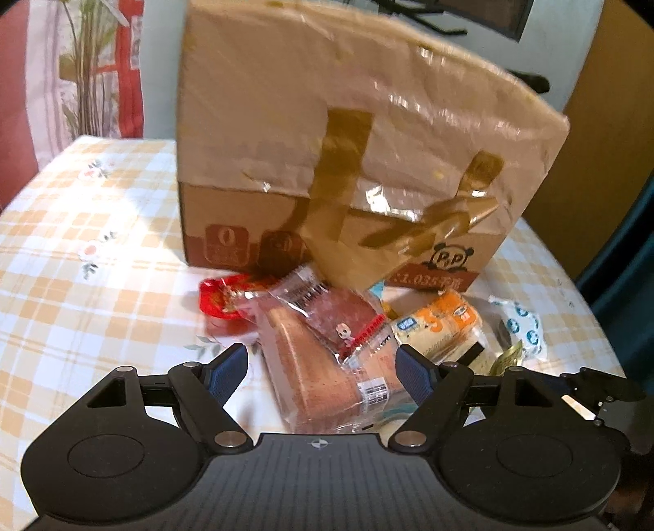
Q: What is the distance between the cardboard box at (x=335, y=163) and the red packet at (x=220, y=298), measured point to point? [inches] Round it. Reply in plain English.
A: The segment joining the cardboard box at (x=335, y=163) and the red packet at (x=220, y=298) has a length of 5 inches.
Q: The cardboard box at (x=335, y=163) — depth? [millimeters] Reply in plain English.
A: Relative to the camera, the cardboard box at (x=335, y=163) sits at a depth of 190 millimeters.
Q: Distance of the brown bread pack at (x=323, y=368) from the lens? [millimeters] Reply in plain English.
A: The depth of the brown bread pack at (x=323, y=368) is 172 millimeters.
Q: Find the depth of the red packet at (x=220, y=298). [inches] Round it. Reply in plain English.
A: The distance from the camera to the red packet at (x=220, y=298) is 9 inches.
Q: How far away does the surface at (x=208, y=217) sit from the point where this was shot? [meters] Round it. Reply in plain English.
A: Relative to the camera, the surface at (x=208, y=217) sits at a depth of 0.22 meters.
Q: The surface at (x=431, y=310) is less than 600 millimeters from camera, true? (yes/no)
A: yes
